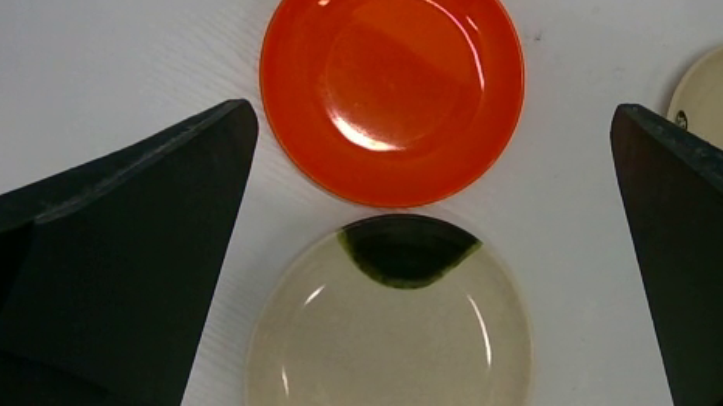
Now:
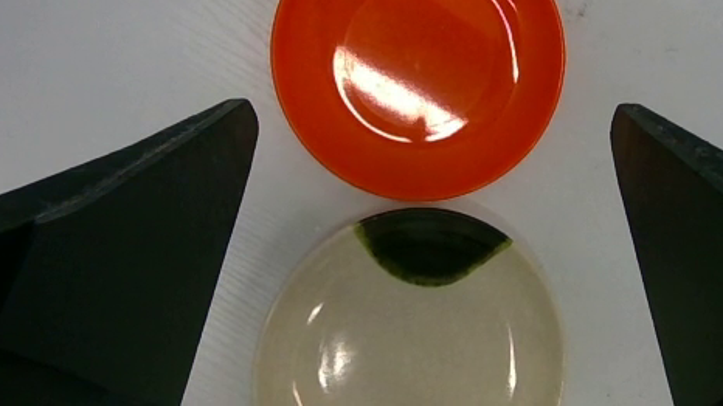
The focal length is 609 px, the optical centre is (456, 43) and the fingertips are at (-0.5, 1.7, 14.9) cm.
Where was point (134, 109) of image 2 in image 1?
[128, 129]
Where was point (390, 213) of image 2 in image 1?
[369, 219]
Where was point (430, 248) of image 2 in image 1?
[407, 250]
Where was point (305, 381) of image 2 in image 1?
[293, 382]
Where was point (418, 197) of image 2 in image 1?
[394, 204]
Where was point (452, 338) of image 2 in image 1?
[429, 337]
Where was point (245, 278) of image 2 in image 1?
[234, 286]
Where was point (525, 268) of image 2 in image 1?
[494, 268]
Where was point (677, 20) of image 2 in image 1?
[622, 43]
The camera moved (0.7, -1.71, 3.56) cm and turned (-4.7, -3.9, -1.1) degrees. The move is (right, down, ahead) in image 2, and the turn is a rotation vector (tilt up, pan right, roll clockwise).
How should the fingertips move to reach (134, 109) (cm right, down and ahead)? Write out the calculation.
Match in image 1: (128, 129)
Lens distortion: small
Corrected for the turn = (128, 129) rotated by (4.7, 3.9, 1.1) degrees = (181, 71)
Disparity in x = 181 − 134 = 47 px
Pixels from centre = 181 − 456 = -275 px
Depth = (focal length × move right − pixels from centre × move ahead) ÷ disparity = (609 × 0.7 − (-275) × 3.56) ÷ 47 = (426.3 − (-979)) ÷ 47 = 1405.3 ÷ 47 = 29.9 cm
Right of the camera = (x − centre x) × depth ÷ focal length = (134 − 456) × 29.9 ÷ 609 = -15.8 cm
Down from the camera = (y − centre y) × depth ÷ focal length = (109 − 43) × 29.9 ÷ 609 = 3.2 cm
Offset = (right, down, depth) − fingertips = (-15.8, 3.2, 29.9) − (-0.5, 1.7, 14.9) = (-15.3, 1.5, 15.0) cm
Would closing now pinch that exact spot? no
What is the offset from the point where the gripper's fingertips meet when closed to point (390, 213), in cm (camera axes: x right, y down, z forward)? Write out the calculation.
Match in image 1: (369, 219)
Lens distortion: small
Corrected for the turn = (369, 219) rotated by (4.7, 3.9, 1.1) degrees = (409, 164)
Disparity in y = 164 − 213 = -49 px
Pixels from centre = 164 − 43 = 121 px
Depth = (focal length × move down − pixels from centre × move ahead) ÷ disparity = (609 × (-1.71) − 121 × 3.56) ÷ (-49) = (-1041.39 − 430.76) ÷ (-49) = -1472.15 ÷ (-49) = 30.0 cm
Right of the camera = (x − centre x) × depth ÷ focal length = (390 − 456) × 30.0 ÷ 609 = -3.3 cm
Down from the camera = (y − centre y) × depth ÷ focal length = (213 − 43) × 30.0 ÷ 609 = 8.4 cm
Offset = (right, down, depth) − fingertips = (-3.3, 8.4, 30.0) − (-0.5, 1.7, 14.9) = (-2.8, 6.7, 15.1) cm
Would closing now pinch that exact spot? no
